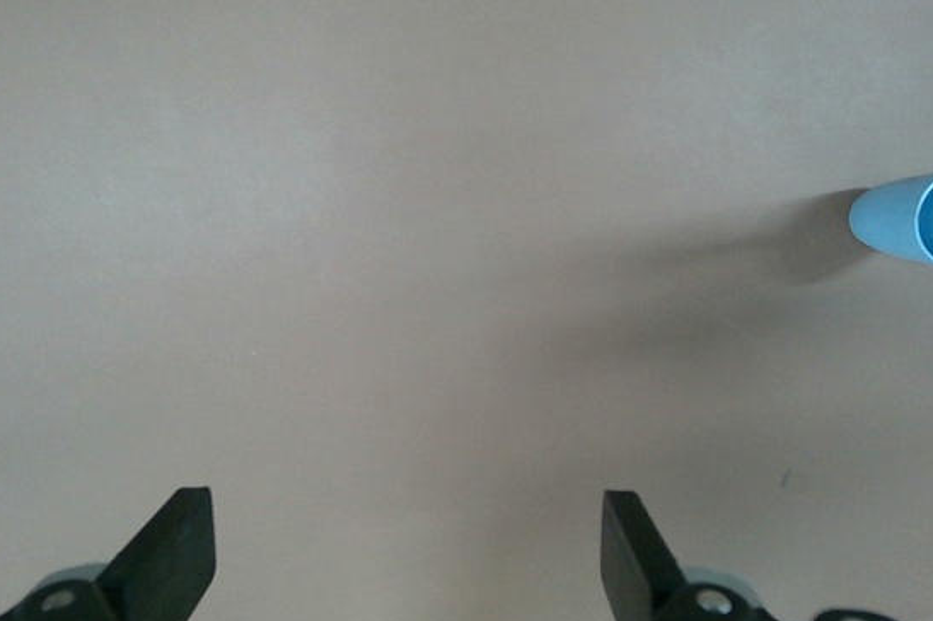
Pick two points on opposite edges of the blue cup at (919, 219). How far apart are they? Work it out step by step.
True span ≈ 7.0 cm
Opposite edges: (919, 176), (919, 260)
Span in pixels = 260 - 176 = 84 px
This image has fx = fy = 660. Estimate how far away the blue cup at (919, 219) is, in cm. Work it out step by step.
Depth = focal length · true span / span in pixels = 660 · 7.0 / 84 = 55.0 cm
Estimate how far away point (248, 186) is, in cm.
60.2
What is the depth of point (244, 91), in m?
0.593
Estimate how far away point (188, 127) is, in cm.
59.5
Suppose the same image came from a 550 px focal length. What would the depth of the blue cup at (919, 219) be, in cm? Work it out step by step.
Depth = focal length · true span / span in pixels = 550 · 7.0 / 84 = 45.8 cm
